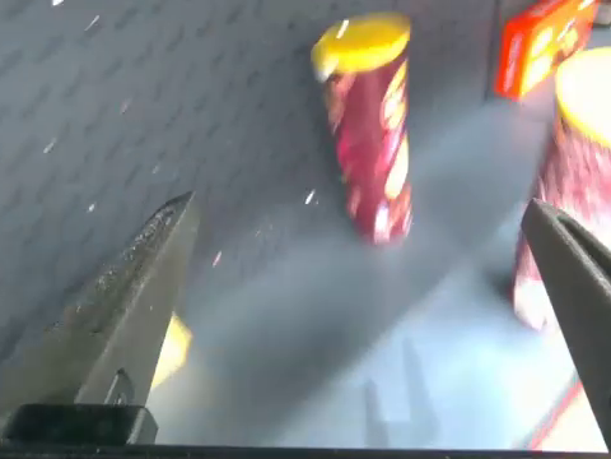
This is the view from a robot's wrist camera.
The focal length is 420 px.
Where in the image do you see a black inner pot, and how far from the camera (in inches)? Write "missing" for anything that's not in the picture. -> missing
Find the back can and give the pixel. Write "missing" for anything that's not in the picture. -> (x=369, y=128)
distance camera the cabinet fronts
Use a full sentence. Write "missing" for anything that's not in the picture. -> missing
What depth does the camera see the spot at (x=527, y=418) at? Use a full sentence. -> From the lens, the spot at (x=527, y=418) is about 11.5 inches away.
